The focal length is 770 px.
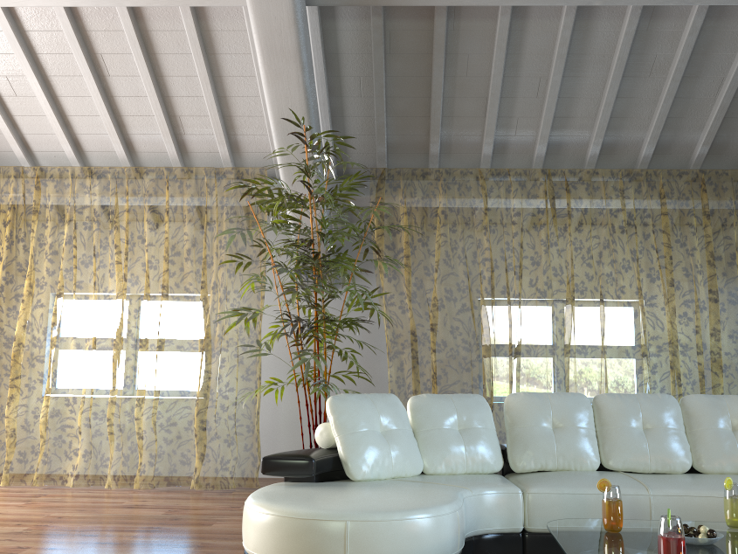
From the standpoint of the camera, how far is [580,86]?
568cm

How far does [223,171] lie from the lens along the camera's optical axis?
13813 mm

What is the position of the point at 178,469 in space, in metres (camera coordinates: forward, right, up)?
(13.32, -3.24, -3.28)

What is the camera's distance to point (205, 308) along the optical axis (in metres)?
19.9

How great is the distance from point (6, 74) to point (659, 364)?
9.13 meters

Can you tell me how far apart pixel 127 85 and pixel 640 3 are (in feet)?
12.1

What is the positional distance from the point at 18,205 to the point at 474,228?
28.8 ft

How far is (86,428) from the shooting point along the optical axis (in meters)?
13.8

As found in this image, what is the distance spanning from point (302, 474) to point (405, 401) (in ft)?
28.6

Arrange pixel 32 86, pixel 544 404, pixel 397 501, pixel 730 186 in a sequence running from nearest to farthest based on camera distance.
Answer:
pixel 397 501
pixel 544 404
pixel 32 86
pixel 730 186

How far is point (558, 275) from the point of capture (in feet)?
38.3

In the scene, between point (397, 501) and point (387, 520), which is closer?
point (387, 520)

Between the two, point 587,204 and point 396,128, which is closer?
point 396,128

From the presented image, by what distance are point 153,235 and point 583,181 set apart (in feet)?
24.9

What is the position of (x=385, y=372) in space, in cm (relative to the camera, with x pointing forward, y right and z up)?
(693, 15, -85)

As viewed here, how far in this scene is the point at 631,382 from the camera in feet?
36.4

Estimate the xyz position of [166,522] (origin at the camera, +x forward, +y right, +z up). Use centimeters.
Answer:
(465, -120, -146)

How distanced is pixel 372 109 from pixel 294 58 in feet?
4.00

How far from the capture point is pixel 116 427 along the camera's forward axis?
13.6 metres

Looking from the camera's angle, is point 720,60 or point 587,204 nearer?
point 720,60

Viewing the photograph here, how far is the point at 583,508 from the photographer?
357 centimetres

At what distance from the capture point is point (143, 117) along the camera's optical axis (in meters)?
6.12

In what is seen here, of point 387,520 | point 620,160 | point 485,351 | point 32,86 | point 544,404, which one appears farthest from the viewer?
point 485,351
